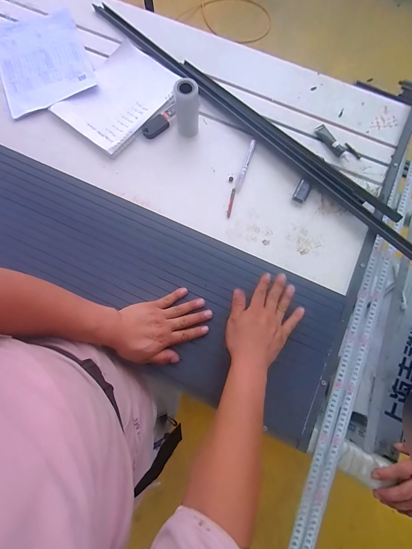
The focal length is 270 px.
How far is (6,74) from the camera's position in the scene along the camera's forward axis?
644 millimetres

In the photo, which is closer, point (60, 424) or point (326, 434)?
point (60, 424)

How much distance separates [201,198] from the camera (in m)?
0.578

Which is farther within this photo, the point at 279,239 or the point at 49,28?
the point at 49,28

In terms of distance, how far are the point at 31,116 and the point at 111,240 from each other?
0.367m

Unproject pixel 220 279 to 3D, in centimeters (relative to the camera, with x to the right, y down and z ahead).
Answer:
(2.9, 1.1, 52.5)

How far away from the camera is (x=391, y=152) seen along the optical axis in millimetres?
601

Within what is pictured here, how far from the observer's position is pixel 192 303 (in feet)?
1.632

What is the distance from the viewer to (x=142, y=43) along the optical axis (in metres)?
0.658

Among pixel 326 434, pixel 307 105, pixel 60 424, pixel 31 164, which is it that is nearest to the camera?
pixel 60 424

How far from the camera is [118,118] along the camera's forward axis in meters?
0.603

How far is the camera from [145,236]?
54.5 centimetres

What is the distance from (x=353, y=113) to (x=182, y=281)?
566 millimetres

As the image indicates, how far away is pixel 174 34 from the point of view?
2.221 ft

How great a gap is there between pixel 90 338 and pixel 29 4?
92.3 cm

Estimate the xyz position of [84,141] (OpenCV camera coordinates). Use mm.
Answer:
(-273, -299, 597)

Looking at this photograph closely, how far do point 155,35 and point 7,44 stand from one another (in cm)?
36.8

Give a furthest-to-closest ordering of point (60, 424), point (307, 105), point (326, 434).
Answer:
point (307, 105) → point (326, 434) → point (60, 424)

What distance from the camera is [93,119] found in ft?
1.965

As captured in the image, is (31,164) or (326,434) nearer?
(326,434)

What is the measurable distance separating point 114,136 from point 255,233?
1.240 feet

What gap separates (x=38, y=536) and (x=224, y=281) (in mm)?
408

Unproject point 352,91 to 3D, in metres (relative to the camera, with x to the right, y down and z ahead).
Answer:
(0.358, -0.446, 0.649)
